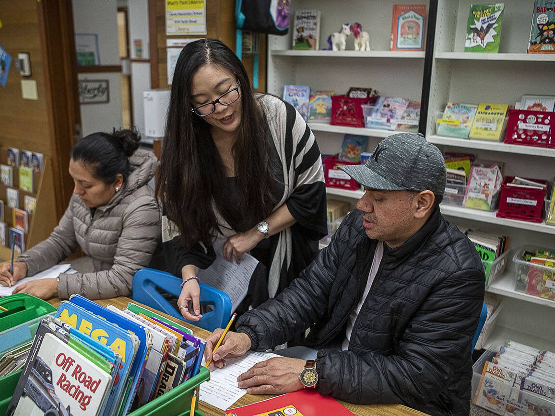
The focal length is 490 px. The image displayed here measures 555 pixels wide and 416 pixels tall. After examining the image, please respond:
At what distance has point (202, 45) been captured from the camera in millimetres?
1571

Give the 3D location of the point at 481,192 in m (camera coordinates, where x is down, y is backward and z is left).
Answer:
(-0.08, -2.63, -1.09)

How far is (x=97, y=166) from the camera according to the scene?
188cm

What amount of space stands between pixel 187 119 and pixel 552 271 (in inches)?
76.4

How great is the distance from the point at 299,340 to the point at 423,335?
623mm

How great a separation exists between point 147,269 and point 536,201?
190cm

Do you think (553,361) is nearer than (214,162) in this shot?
No

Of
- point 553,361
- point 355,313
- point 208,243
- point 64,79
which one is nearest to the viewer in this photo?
point 355,313

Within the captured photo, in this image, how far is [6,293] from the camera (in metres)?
1.74

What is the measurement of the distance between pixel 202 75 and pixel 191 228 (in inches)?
21.3

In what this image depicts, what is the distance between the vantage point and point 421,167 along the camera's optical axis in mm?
1272

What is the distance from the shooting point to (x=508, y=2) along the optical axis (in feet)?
8.33

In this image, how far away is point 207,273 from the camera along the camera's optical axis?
6.31 ft

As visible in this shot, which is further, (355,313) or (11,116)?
(11,116)

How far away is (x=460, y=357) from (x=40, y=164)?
3529 millimetres

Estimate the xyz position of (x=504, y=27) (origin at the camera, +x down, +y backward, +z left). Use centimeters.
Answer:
(-94, -257, -118)

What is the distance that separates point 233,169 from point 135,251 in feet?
1.66

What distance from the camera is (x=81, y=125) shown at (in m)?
4.07

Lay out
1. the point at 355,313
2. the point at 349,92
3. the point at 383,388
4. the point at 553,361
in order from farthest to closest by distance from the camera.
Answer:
the point at 349,92, the point at 553,361, the point at 355,313, the point at 383,388

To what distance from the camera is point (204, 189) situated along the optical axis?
175 centimetres

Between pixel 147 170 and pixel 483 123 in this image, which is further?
pixel 483 123

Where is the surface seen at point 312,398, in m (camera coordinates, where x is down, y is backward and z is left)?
(0.47, -1.21, -0.09)

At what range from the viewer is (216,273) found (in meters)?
1.90
